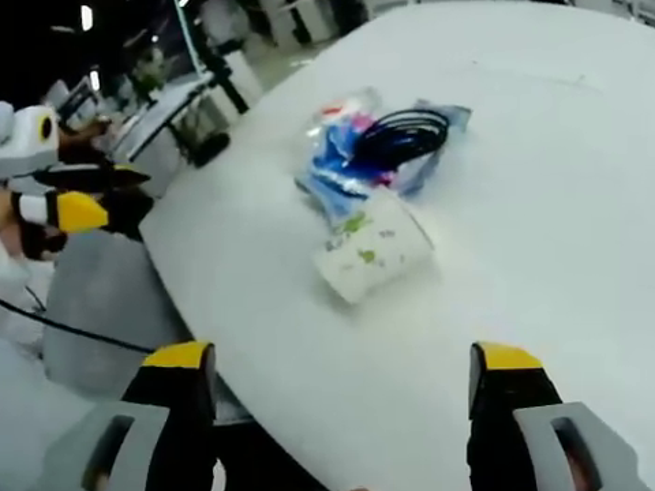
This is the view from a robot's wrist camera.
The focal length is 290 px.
### Quick one: is the paper cup seen at (381, 242) under 110 mm wide? True or false?
True

